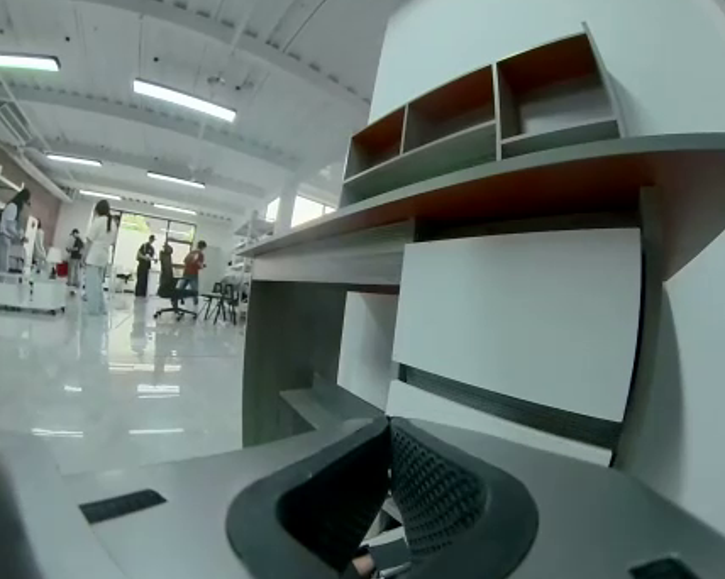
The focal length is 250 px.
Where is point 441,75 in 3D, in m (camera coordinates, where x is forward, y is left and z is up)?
(0.765, -0.268, 0.803)

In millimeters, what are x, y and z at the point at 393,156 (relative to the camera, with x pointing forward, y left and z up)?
(882, -106, 491)

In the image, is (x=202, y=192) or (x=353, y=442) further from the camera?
(x=202, y=192)

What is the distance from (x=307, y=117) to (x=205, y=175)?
8.459 feet

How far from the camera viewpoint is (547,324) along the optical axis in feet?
0.455

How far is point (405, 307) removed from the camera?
242 millimetres

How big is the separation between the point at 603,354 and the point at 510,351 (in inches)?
2.42

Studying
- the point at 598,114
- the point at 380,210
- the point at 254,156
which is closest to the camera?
the point at 380,210

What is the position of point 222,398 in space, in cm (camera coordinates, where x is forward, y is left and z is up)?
(129.5, 78.7, -59.5)

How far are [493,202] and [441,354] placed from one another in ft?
0.445

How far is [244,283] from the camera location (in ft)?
13.938

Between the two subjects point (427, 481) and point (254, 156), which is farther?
point (254, 156)

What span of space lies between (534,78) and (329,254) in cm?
70.3

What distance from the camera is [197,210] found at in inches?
169.32

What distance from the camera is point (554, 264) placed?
0.455 ft

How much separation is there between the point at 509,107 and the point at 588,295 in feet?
2.013

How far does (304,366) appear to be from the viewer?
2.787 ft

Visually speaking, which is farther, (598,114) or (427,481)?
(598,114)

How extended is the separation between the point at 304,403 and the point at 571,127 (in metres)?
0.954

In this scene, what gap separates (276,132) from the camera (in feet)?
10.652

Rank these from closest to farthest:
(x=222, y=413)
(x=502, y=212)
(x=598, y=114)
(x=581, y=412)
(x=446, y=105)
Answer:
1. (x=581, y=412)
2. (x=502, y=212)
3. (x=598, y=114)
4. (x=446, y=105)
5. (x=222, y=413)

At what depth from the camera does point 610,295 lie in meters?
0.109

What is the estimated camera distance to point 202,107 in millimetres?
2216
